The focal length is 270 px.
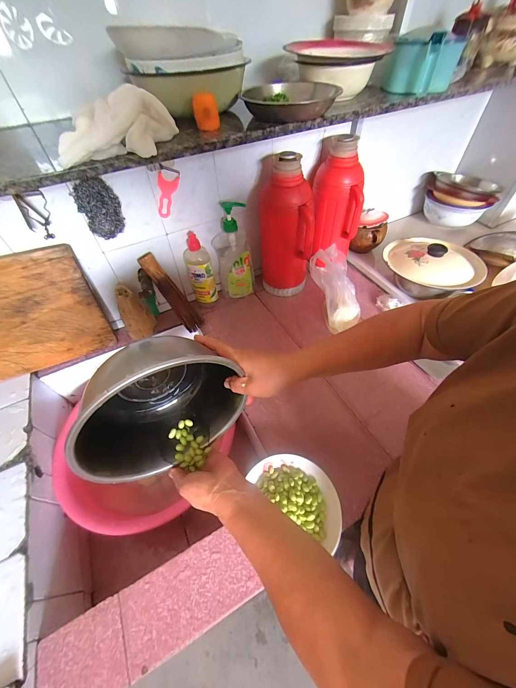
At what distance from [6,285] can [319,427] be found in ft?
2.289

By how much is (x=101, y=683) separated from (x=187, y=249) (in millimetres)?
760

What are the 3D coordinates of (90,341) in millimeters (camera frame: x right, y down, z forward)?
(-422, -10, 679)

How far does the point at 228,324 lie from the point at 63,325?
0.395m

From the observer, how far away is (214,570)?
44.5 cm

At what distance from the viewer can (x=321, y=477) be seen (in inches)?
19.89

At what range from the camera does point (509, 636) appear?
0.156 m

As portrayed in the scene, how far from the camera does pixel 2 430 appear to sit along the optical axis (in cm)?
57.5

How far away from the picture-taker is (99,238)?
0.584m

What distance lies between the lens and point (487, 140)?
900mm

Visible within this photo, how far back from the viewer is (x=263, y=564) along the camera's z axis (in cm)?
30.8

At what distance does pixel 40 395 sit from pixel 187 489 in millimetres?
561

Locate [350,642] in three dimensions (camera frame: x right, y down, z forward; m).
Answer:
(0.080, 0.256, 0.245)

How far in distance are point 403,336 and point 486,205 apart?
0.838 m

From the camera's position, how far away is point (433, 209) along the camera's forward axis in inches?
36.76

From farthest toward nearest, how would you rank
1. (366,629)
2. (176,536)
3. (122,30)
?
(176,536) → (122,30) → (366,629)

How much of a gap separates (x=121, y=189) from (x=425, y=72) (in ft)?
2.044

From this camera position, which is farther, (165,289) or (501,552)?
(165,289)

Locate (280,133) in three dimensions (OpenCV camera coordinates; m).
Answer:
(0.036, -0.341, 0.425)

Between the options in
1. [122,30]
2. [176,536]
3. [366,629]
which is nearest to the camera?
[366,629]

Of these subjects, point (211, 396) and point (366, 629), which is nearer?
point (366, 629)

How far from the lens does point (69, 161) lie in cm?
32.1
